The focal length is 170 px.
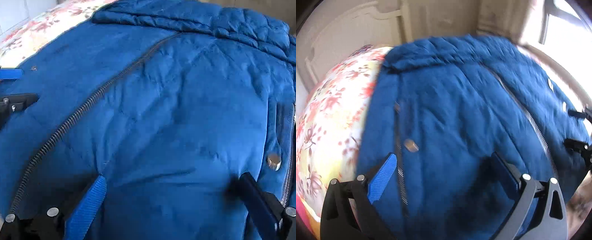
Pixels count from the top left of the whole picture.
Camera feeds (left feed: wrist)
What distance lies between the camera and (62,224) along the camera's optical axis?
0.211 feet

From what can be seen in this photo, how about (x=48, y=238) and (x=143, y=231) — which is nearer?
(x=48, y=238)

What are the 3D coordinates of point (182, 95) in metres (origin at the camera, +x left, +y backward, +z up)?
(-0.034, -0.170, 0.025)

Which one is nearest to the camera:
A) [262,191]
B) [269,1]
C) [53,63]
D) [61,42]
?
[262,191]

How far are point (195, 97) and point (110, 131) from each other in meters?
0.088

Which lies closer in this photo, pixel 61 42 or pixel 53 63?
pixel 53 63

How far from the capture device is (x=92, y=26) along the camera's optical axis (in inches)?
13.76

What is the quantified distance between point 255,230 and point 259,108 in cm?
11.8

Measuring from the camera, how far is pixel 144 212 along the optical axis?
10.4 cm

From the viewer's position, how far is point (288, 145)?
0.393 feet

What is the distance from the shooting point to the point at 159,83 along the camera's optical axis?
184mm

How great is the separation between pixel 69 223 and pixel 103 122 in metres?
0.101

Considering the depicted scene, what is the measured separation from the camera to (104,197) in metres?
0.112

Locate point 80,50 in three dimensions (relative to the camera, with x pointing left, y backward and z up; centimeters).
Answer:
(11.9, -26.7, 11.9)

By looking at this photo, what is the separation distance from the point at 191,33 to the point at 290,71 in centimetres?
17.7

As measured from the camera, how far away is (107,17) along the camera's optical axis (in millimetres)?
337

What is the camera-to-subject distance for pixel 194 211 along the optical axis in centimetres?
10.1

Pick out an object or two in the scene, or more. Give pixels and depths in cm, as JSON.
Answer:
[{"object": "metal snap", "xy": [274, 162], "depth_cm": 11.4}]
